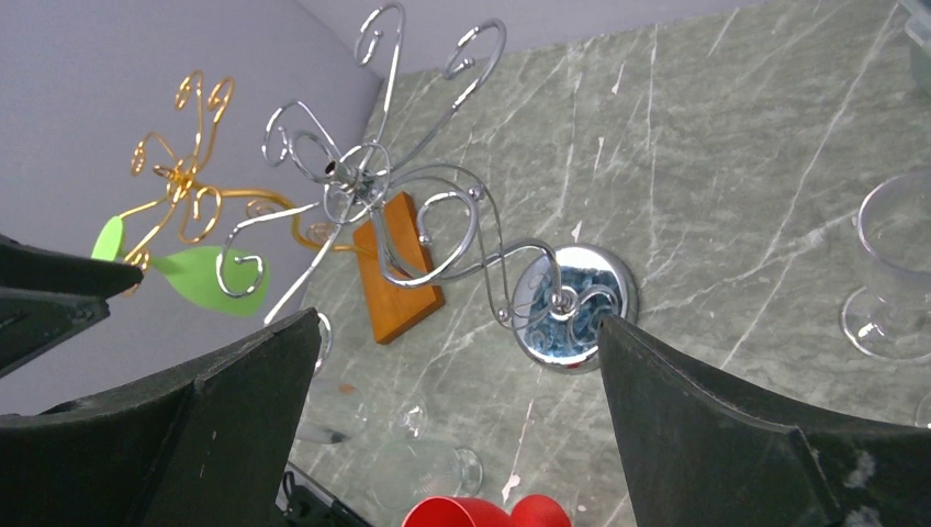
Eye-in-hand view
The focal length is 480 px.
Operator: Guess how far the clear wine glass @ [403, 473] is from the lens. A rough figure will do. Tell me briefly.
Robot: Approximately 60 cm.
